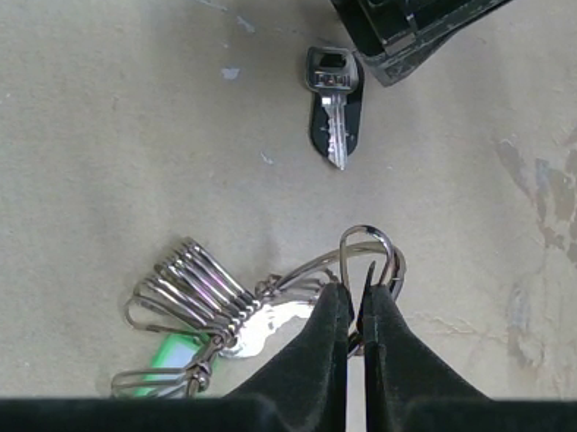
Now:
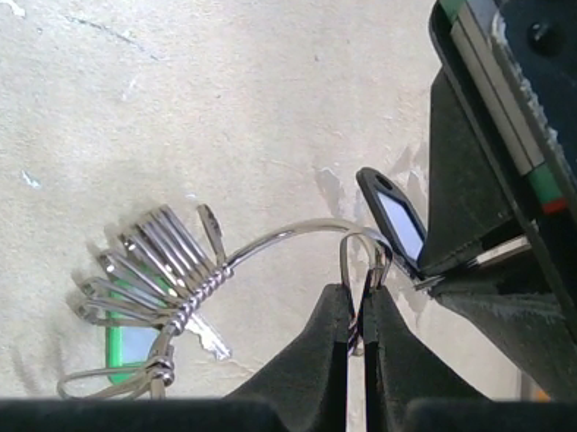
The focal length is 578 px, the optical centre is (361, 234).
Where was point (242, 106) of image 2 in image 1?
[424, 88]
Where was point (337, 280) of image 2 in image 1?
[527, 245]
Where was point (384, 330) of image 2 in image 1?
on the gripper
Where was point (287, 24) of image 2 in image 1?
hidden
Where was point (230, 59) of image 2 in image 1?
hidden
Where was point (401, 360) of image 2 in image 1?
on the gripper
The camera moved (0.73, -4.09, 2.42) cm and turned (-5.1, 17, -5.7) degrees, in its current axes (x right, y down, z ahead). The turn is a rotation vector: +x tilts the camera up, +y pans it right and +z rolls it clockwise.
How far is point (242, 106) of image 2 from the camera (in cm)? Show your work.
Match in image 1: (424, 88)
Lens distortion: small
Corrected for the turn = (424, 88) rotated by (5.1, -17, 5.7) degrees = (268, 29)
Disparity in y = 29 − 106 = -77 px
Pixels from centre = 29 − 234 = -205 px
Depth = (focal length × move down − pixels from centre × move ahead) ÷ disparity = (578 × (-4.09) − (-205) × 2.42) ÷ (-77) = (-2364.02 − (-496.1)) ÷ (-77) = -1867.92 ÷ (-77) = 24.3 cm
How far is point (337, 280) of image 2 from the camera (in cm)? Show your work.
Match in image 1: (527, 245)
Lens distortion: small
Corrected for the turn = (527, 245) rotated by (5.1, -17, 5.7) degrees = (352, 201)
Disparity in y = 201 − 280 = -79 px
Pixels from centre = 201 − 234 = -33 px
Depth = (focal length × move down − pixels from centre × move ahead) ÷ disparity = (578 × (-4.09) − (-33) × 2.42) ÷ (-79) = (-2364.02 − (-79.86)) ÷ (-79) = -2284.16 ÷ (-79) = 28.9 cm
